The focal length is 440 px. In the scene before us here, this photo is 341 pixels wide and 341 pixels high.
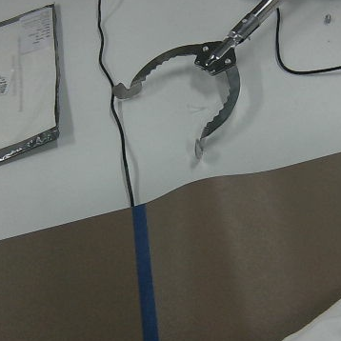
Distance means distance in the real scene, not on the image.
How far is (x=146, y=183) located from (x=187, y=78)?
0.15 m

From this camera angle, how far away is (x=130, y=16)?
0.62 metres

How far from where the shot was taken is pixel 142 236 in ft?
1.01

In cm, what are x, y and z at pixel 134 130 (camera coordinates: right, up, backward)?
(-4.0, 4.6, -50.8)

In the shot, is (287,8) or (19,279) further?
(287,8)

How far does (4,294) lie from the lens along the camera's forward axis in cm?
31.5

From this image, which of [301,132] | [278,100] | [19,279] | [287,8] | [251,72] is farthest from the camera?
[287,8]

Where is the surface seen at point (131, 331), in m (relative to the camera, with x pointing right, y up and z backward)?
(-0.024, -0.099, -0.277)

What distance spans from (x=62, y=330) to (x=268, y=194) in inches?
6.35

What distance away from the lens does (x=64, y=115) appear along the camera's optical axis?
550mm

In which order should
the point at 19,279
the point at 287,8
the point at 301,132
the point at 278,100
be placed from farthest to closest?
the point at 287,8, the point at 278,100, the point at 301,132, the point at 19,279

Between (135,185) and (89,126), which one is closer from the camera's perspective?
(135,185)

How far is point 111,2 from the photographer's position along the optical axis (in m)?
0.65

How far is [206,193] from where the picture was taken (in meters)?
0.31

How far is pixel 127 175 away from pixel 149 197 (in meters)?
0.04

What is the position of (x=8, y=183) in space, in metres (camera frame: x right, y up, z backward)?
(-0.181, -0.014, -0.513)

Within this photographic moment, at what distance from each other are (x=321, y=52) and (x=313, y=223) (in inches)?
11.33

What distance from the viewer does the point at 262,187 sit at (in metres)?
0.30

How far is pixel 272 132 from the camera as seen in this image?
459mm

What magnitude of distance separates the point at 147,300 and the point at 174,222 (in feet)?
0.18

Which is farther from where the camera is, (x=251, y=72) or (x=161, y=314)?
(x=251, y=72)

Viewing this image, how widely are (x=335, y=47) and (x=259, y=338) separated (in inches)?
14.48

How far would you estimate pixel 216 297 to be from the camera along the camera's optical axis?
273 mm
